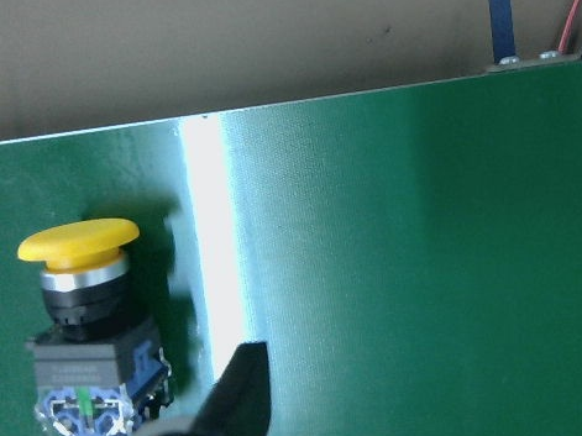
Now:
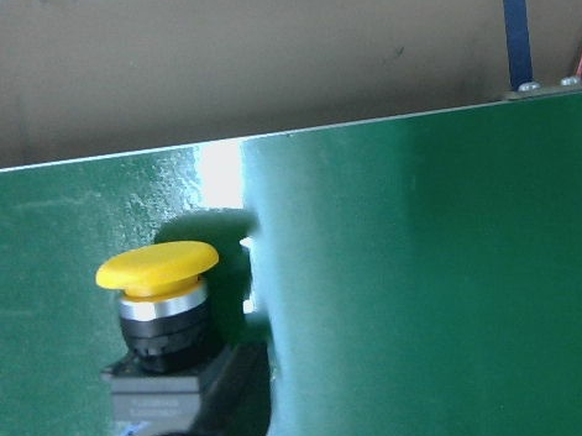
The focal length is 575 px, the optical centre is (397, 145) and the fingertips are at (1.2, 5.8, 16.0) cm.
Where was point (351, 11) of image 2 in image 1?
out of view
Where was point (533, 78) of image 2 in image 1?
[515, 53]
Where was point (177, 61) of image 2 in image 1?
[168, 39]
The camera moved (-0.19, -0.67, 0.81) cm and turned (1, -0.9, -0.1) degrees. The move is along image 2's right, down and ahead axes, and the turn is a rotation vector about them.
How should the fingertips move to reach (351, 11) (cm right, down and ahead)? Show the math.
Same point in image 1: out of view, so can't triangulate
Estimated depth ~ 27.7 cm
Right of the camera = (x - centre x) * depth / focal length = (351 - 397) * 27.7 / 575 = -2.2 cm
Down from the camera = (y - centre y) * depth / focal length = (11 - 145) * 27.7 / 575 = -6.5 cm
Offset = (right, down, depth) - fingertips = (-2.2, -6.5, 27.7) - (1.2, 5.8, 16.0) = (-3.4, -12.3, 11.7) cm
Between the fingers? no
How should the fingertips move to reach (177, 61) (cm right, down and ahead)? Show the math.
Same point in image 1: (168, 39)
Lens distortion: small
With the camera's turn undone = (168, 39) rotated by (-1, 0.9, 0.1) degrees = (179, 50)
Parallax in y = 50 - 61 = -11 px
Pixels from centre = 50 - 145 = -95 px
Depth = (focal length * move down - pixels from centre * move ahead) / parallax = (575 * (-0.67) - (-95) * 0.81) / (-11) = (-385.25 - (-76.95)) / (-11) = -308.3 / (-11) = 28.0 cm
Right of the camera = (x - centre x) * depth / focal length = (177 - 397) * 28.0 / 575 = -10.7 cm
Down from the camera = (y - centre y) * depth / focal length = (61 - 145) * 28.0 / 575 = -4.1 cm
Offset = (right, down, depth) - fingertips = (-10.7, -4.1, 28.0) - (1.2, 5.8, 16.0) = (-11.9, -9.9, 12.0) cm
Between the fingers? no
